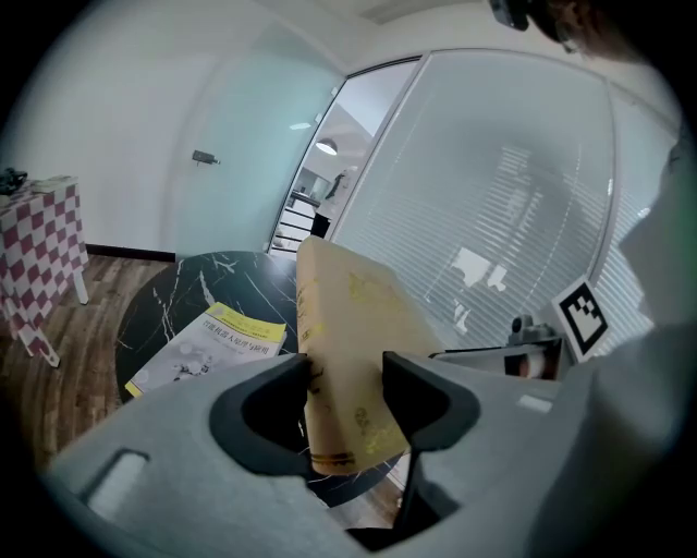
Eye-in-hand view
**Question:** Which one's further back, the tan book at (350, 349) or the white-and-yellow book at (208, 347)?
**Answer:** The white-and-yellow book.

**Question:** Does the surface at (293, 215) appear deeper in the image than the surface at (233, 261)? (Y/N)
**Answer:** Y

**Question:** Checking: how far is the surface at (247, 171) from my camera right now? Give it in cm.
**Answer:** Approximately 113.0 cm.

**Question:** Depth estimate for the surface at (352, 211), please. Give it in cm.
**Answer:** It's about 88.1 cm away.

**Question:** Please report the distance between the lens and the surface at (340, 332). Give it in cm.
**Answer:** I'd say 11.2 cm.

